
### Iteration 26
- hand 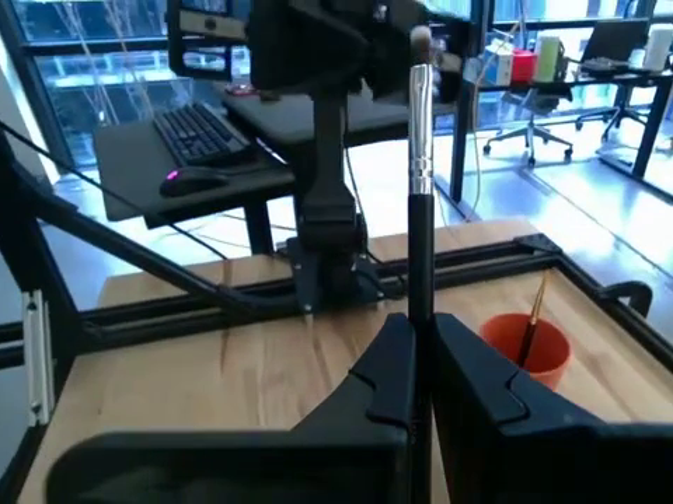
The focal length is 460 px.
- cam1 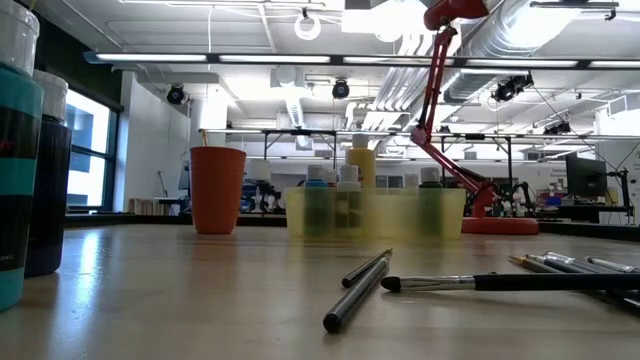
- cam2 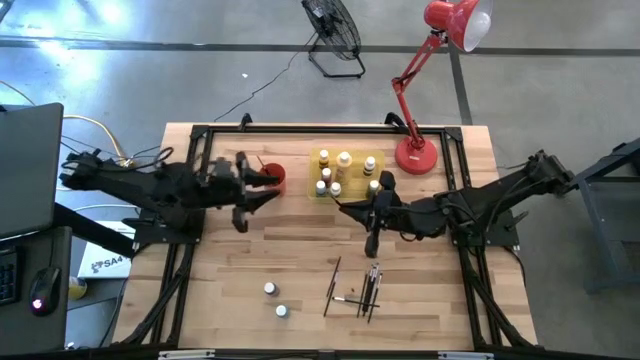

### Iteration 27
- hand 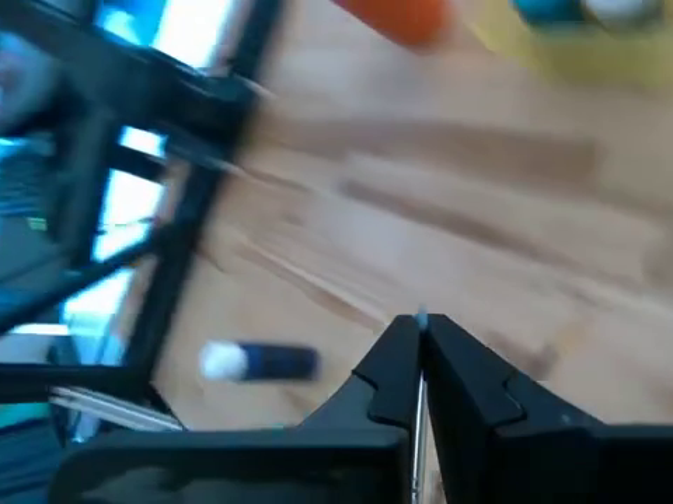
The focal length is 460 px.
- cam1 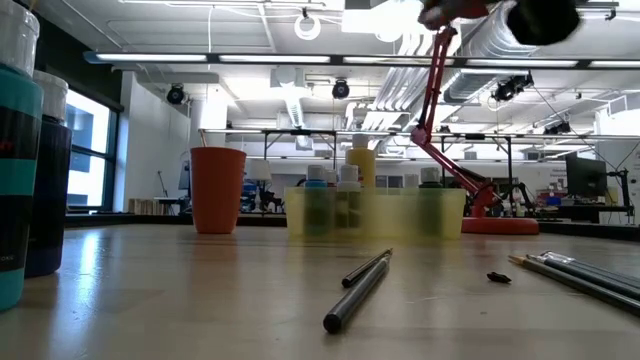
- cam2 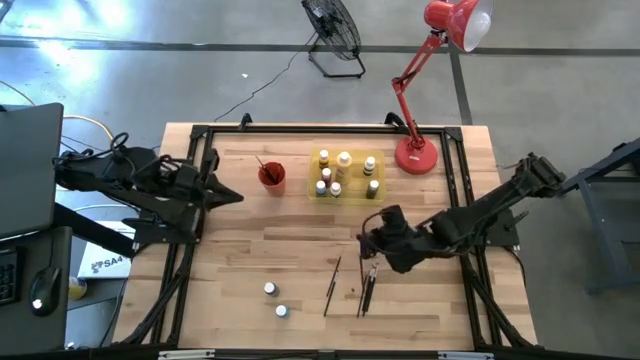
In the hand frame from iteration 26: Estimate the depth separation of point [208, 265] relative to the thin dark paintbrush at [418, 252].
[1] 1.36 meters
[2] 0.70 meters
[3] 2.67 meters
2
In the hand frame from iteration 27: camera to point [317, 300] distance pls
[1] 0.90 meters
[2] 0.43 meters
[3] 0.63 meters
2
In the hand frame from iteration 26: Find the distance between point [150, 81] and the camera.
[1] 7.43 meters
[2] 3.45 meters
2
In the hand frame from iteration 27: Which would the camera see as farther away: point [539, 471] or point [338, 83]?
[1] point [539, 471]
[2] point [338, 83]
2
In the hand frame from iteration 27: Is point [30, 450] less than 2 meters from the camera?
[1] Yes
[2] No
2
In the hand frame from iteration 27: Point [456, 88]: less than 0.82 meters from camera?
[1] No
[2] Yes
2
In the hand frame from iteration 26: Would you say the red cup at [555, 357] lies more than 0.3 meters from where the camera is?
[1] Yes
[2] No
1
